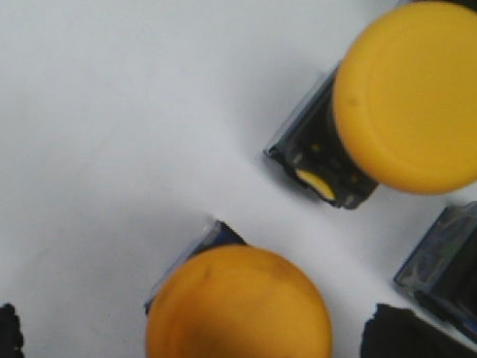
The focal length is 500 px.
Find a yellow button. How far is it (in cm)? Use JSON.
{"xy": [238, 335], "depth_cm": 10.1}
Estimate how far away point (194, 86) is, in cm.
17.3
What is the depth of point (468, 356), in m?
0.081
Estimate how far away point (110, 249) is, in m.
0.173
